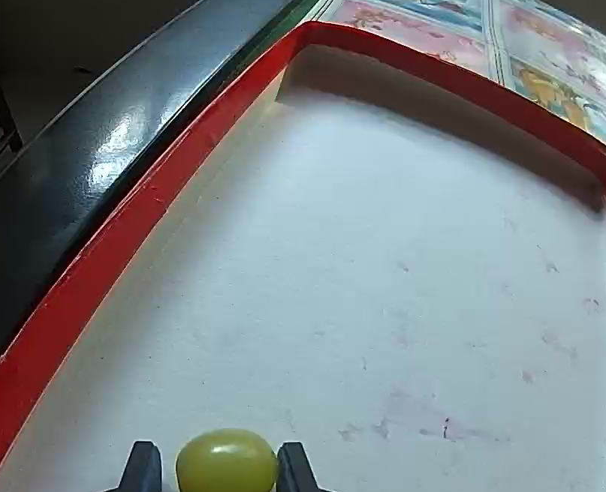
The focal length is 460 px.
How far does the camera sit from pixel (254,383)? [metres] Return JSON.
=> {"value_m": 0.136}
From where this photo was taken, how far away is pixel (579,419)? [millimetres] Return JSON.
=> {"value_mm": 146}
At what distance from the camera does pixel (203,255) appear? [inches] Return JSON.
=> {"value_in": 6.5}
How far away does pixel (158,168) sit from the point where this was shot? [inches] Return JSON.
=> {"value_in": 6.0}
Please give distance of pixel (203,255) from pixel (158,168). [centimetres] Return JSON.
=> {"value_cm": 3.5}
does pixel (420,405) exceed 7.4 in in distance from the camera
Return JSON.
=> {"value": false}
